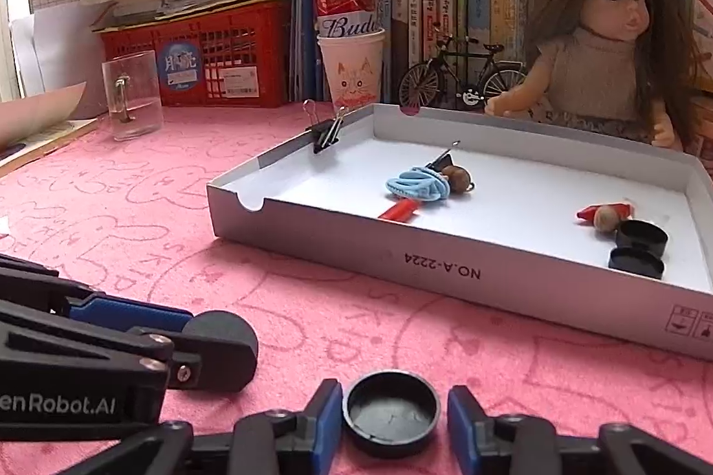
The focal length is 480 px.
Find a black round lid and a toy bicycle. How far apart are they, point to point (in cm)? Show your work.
Black round lid: pixel (392, 409), depth: about 15.5 cm
Toy bicycle: pixel (424, 83), depth: about 54.8 cm
Difference in the image plane: about 28.0 cm
Depth difference = 54.8 - 15.5 = 39.3 cm
Total distance = sqrt(difference in the image plane^2 + depth difference^2) = sqrt(28.0^2 + 39.3^2) = 48.3 cm
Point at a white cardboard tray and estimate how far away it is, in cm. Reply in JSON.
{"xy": [460, 246], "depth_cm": 21.5}
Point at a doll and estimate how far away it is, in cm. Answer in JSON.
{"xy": [611, 54], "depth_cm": 38.0}
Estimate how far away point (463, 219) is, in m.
0.302
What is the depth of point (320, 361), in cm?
19.7
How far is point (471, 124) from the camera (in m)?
0.410
